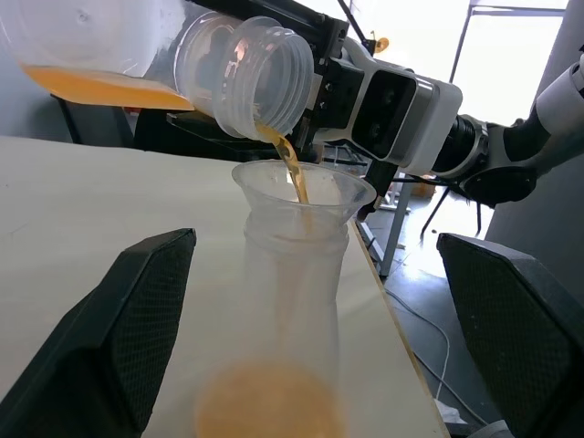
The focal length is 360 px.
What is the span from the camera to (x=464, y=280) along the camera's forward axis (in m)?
0.088

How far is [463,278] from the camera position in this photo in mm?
89

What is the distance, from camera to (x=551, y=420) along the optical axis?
0.203ft

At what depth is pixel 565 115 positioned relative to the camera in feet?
0.809

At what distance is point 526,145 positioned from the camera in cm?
26.8

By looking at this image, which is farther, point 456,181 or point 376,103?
point 456,181

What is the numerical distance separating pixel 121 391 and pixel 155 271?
0.88 inches

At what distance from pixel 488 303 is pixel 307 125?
0.443 feet

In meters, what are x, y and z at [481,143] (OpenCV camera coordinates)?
(0.144, -0.059, 0.275)

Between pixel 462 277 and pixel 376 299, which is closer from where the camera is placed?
pixel 462 277

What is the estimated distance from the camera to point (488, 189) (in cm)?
29.4

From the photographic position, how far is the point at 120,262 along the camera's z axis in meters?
0.071

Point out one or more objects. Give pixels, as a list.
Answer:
- funnel (302, 188)
- thin stream (295, 169)

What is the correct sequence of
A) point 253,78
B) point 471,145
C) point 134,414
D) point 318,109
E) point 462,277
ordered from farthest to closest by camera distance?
1. point 471,145
2. point 318,109
3. point 253,78
4. point 462,277
5. point 134,414

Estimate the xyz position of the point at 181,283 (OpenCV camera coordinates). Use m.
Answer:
(-0.028, 0.016, 0.092)

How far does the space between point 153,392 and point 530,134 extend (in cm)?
29.7

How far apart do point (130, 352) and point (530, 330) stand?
0.072 meters

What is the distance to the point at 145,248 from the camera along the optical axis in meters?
0.077
